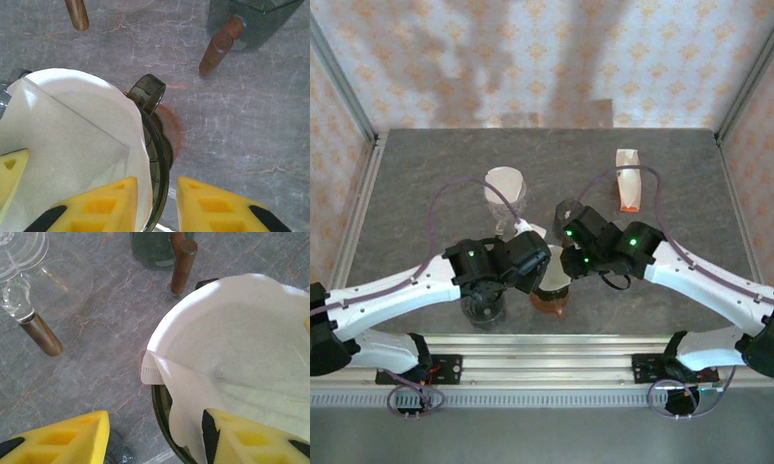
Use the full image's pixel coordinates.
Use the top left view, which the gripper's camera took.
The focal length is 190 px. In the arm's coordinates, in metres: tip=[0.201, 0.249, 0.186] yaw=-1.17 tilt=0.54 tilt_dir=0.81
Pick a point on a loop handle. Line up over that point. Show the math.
Loop handle: pixel (148, 92)
Where the gripper would land: (163, 177)
Gap right in the image ≈ -0.010 m
Gap up in the image ≈ 0.050 m
Image right, in the arm's axes = (cos(yaw), sin(yaw)) = (cos(-1.17), sin(-1.17)) = (0.390, -0.921)
Image up, in the arm's axes = (-sin(yaw), cos(yaw)) = (0.921, 0.390)
Move = gap right * image right + gap up * image up = -0.010 * (0.390, -0.921) + 0.050 * (0.921, 0.390) = (0.042, 0.029) m
Target = tip + move = (0.201, 0.249) + (0.042, 0.029) = (0.243, 0.278) m
Distance to move = sqrt(0.042^2 + 0.029^2) = 0.051 m
Already lined up (within 0.02 m)? 0.051 >= 0.02, so no
